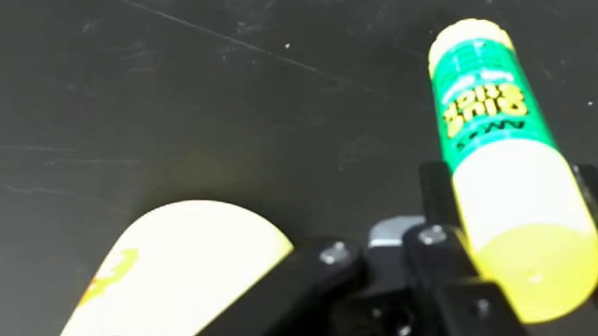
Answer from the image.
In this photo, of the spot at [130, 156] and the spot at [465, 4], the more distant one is the spot at [130, 156].
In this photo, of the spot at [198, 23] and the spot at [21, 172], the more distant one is the spot at [21, 172].
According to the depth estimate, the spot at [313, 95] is 264 mm from the camera.
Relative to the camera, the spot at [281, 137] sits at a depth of 276 mm.
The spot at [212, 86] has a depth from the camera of 267 mm.
